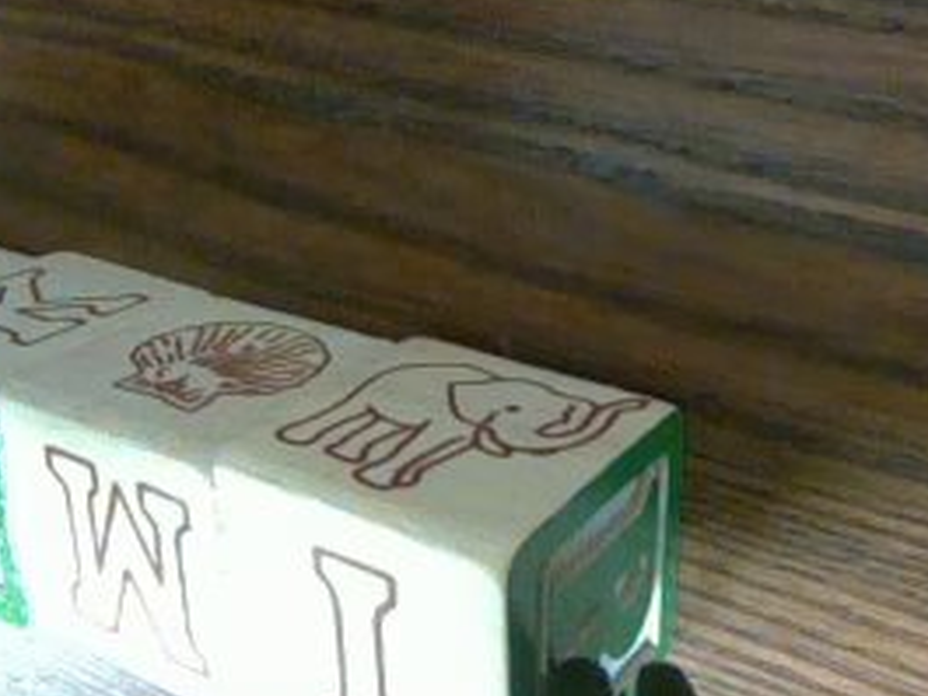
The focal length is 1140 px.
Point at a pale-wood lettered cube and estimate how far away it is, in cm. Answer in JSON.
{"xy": [456, 501], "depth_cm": 9.1}
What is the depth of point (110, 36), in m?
0.131
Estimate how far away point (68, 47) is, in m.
0.136
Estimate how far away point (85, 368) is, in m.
0.115
